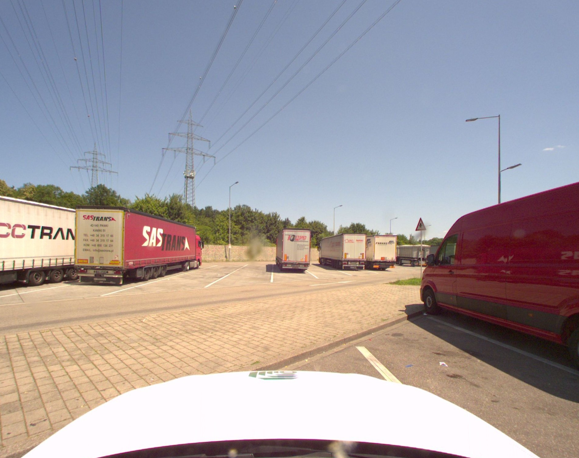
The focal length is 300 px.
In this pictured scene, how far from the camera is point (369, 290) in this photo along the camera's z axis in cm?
1247

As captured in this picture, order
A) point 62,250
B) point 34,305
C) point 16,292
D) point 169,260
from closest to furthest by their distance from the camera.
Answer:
point 34,305
point 16,292
point 62,250
point 169,260

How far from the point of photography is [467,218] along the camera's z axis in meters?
6.89

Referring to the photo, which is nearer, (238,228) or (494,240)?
(494,240)

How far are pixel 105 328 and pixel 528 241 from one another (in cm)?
757

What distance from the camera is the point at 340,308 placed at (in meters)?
8.28

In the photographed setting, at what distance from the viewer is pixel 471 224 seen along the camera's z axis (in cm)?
667

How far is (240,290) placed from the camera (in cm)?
1338

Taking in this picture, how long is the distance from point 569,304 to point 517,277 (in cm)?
102

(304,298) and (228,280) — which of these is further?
(228,280)

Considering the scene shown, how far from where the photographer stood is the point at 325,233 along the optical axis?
7372cm

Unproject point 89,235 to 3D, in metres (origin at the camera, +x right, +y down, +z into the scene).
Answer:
(-10.19, 0.34, 14.41)

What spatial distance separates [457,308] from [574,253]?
3.04 metres

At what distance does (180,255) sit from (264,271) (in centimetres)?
812

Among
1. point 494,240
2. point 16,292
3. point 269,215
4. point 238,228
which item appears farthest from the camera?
point 269,215

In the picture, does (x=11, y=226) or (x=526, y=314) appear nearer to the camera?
(x=526, y=314)

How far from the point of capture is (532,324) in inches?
184

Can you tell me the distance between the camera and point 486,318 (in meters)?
5.84

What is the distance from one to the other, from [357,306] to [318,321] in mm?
2394

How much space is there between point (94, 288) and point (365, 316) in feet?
42.5

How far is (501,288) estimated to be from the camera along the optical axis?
5442mm

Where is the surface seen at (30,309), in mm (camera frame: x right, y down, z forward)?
(-7791, 2372, 8161)

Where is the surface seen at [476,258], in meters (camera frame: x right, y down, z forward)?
(3.75, 0.62, 6.28)
